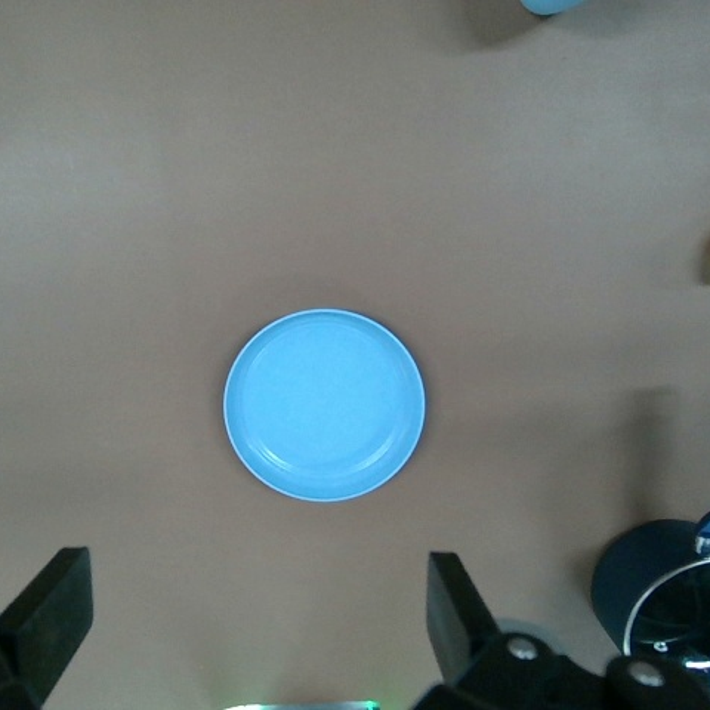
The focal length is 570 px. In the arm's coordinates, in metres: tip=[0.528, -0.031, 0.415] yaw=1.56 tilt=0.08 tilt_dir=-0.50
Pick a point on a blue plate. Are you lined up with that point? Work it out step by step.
Blue plate: at (323, 400)
Where the gripper would land: (303, 340)
Error right in the picture ~ 0.020 m
Error up in the picture ~ -0.061 m
Picture right, in the arm's axes = (cos(yaw), sin(yaw)) = (cos(1.56), sin(1.56)) = (0.011, 1.000)
Picture up, in the arm's axes = (-sin(yaw), cos(yaw)) = (-1.000, 0.011)
Move = error right * picture right + error up * picture up = 0.020 * (0.011, 1.000) + (-0.061) * (-1.000, 0.011) = (0.061, 0.019) m
Target = tip + move = (0.528, -0.031) + (0.061, 0.019) = (0.589, -0.012) m
Distance to move = sqrt(0.061**2 + 0.019**2) = 0.064 m
Lined up (within 0.02 m)? 0.064 >= 0.02, so no
